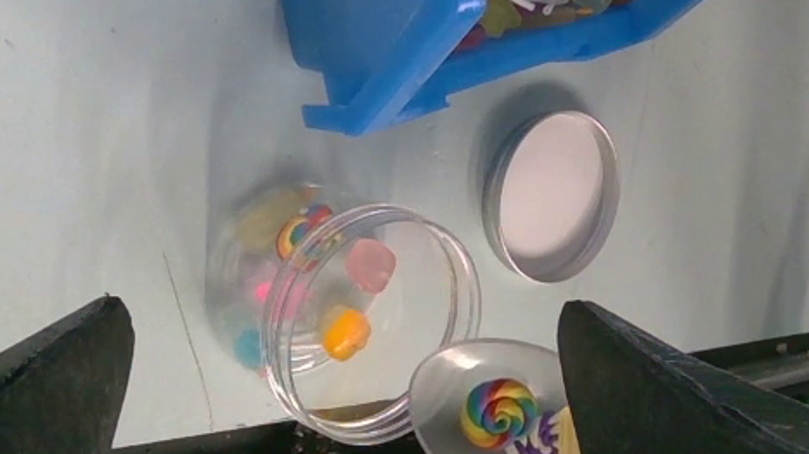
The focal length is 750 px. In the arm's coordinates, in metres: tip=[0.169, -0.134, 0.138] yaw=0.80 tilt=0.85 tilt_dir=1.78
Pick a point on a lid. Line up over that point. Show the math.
Lid: pixel (551, 193)
Where the gripper would land: (137, 212)
Offset right in the image ≈ 0.206 m
Offset up in the image ≈ -0.011 m (measured parallel to the ground, though from here the point appears above the landing spot)
Image right, in the arm's axes = (cos(yaw), sin(yaw)) = (cos(0.80), sin(0.80)) = (0.697, 0.717)
Image up, in the arm's axes = (-sin(yaw), cos(yaw)) = (-0.717, 0.697)
Move = offset right × image right + offset up × image up = 0.206 × (0.697, 0.717) + (-0.011) × (-0.717, 0.697) = (0.151, 0.140) m
Goal = tip + move = (0.169, -0.134) + (0.151, 0.140) = (0.320, 0.006) m
Length of the move = √(0.151² + 0.140²) = 0.206 m
Lined up before moving (within 0.02 m)? 0.206 ≥ 0.02, so no
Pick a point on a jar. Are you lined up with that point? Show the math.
Jar: pixel (342, 279)
Where the gripper would land: (137, 212)
Offset right in the image ≈ 0.079 m
Offset up in the image ≈ -0.034 m
Image right, in the arm's axes = (cos(yaw), sin(yaw)) = (cos(0.80), sin(0.80)) = (0.697, 0.717)
Image up, in the arm's axes = (-sin(yaw), cos(yaw)) = (-0.717, 0.697)
Move = offset right × image right + offset up × image up = 0.079 × (0.697, 0.717) + (-0.034) × (-0.717, 0.697) = (0.079, 0.033) m
Goal = tip + move = (0.169, -0.134) + (0.079, 0.033) = (0.248, -0.101) m
Length of the move = √(0.079² + 0.033²) = 0.086 m
Lined up (within 0.02 m)? 0.086 ≥ 0.02, so no
